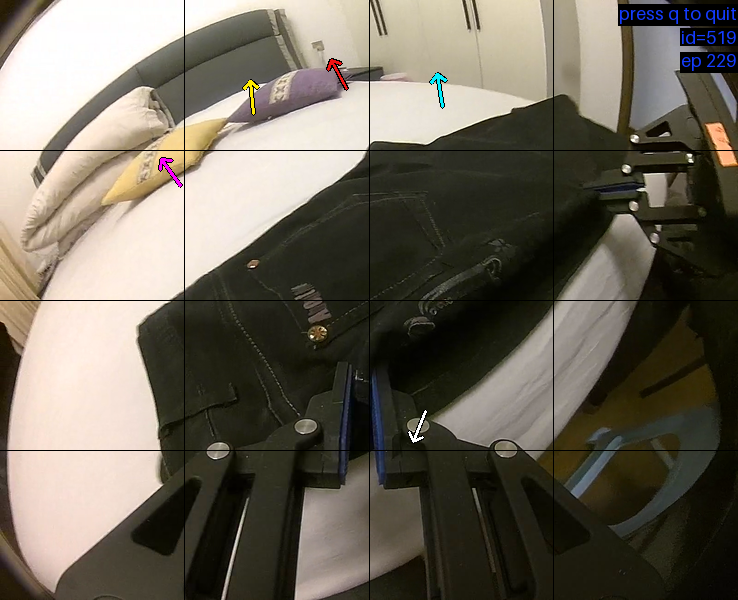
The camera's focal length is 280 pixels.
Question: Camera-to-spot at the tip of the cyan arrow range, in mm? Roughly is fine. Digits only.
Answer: 1612

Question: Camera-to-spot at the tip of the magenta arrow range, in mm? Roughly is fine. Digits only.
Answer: 707

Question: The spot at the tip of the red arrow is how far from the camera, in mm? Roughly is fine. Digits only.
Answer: 1926

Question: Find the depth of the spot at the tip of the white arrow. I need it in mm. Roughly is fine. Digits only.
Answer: 74

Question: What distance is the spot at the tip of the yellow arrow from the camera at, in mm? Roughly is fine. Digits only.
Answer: 1586

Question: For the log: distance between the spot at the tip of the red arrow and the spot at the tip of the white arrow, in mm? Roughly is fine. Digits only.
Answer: 2950

